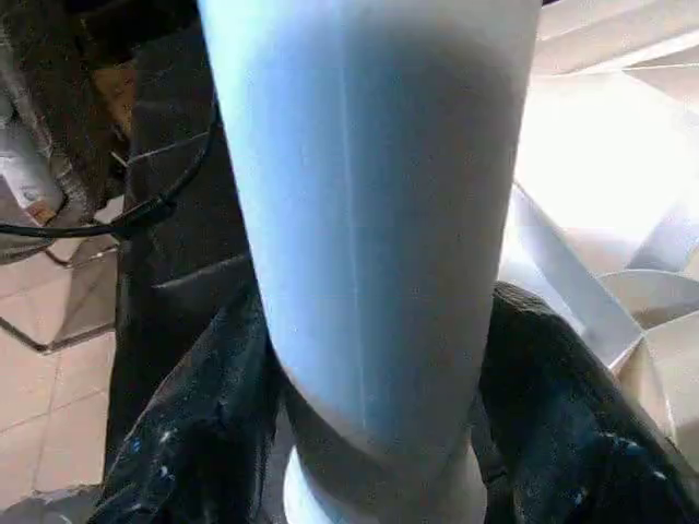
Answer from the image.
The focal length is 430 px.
**closest to cam between point (194, 334) and point (450, 388)?**
Point (450, 388).

**Distance of the leg at (370, 218) from the lens? (Unit: centimeters)**
Approximately 5.5 centimetres.

**camera to point (558, 439) distance pls
(Unit: centimeters)**
Approximately 6.6 centimetres.

**In this picture, how far from the camera is point (239, 453)? (Unit: centimeters)**
Approximately 6.3 centimetres.

**the depth at point (306, 361)? (Unit: centimeters)**
Approximately 7.0 centimetres.

**What depth does the camera see point (579, 487) at? (Unit: centimeters)**
Approximately 6.2 centimetres.

**Does point (407, 425) sit beyond the 16 centimetres mark from the camera? Reply YES or NO.**
NO.

